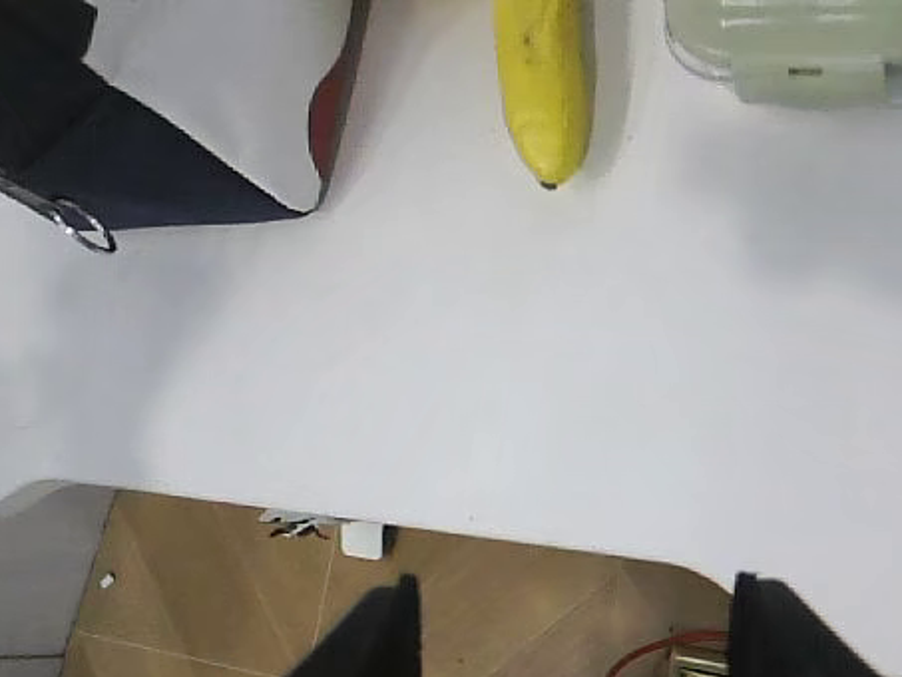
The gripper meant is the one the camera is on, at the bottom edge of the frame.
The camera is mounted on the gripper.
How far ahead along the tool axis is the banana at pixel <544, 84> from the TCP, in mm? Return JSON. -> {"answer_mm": 273}
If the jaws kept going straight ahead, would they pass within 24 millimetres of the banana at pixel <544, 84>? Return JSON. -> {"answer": false}
